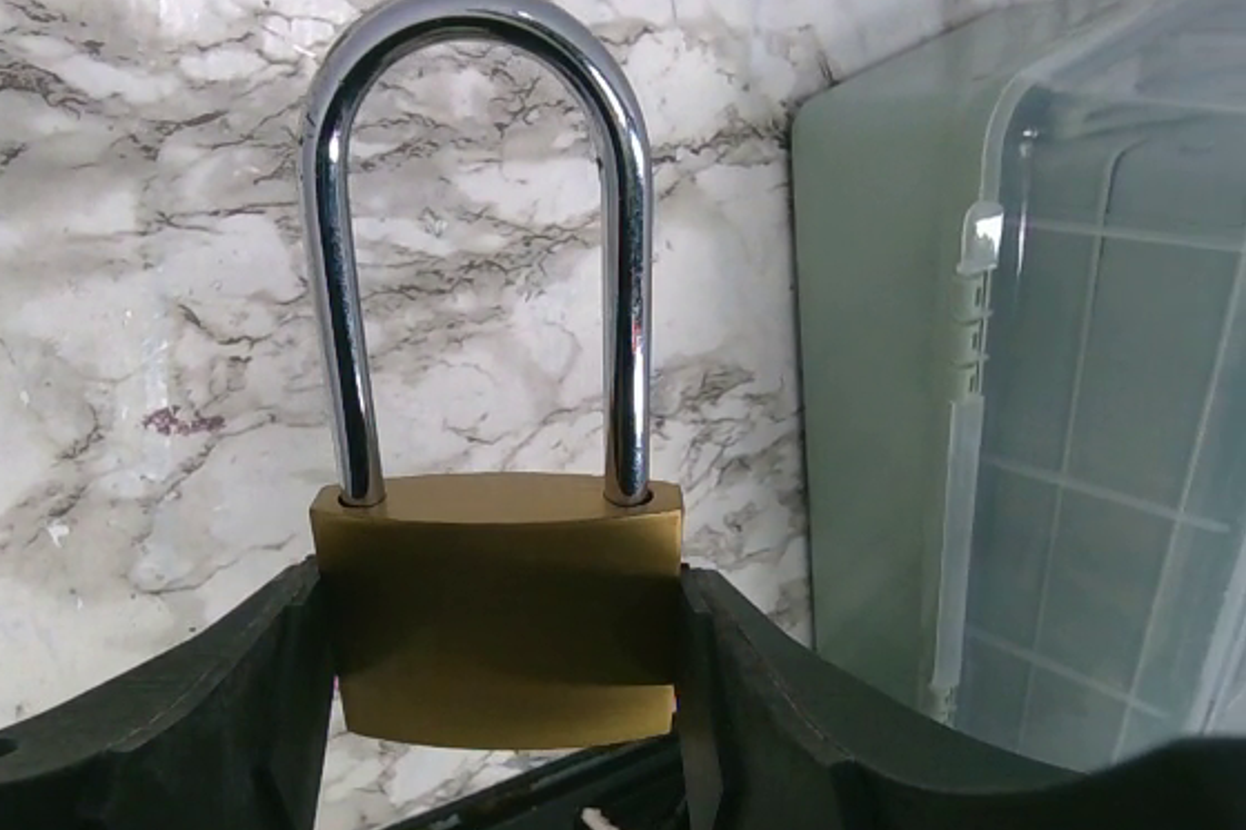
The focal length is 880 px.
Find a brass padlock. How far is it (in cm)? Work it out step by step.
Location: (501, 601)
Opposite edges: (327, 371), (647, 361)
Size in pixels = sqrt((647 - 327)^2 + (371 - 361)^2) = 320 px
Real size ≈ 4.8 cm
Depth = focal length * real size / size in pixels = 880 * 4.8 / 320 = 13.2 cm
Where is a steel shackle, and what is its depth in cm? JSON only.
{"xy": [446, 12], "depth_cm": 10.9}
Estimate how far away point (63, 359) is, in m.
0.255
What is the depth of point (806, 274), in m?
0.431
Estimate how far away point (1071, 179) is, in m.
0.308
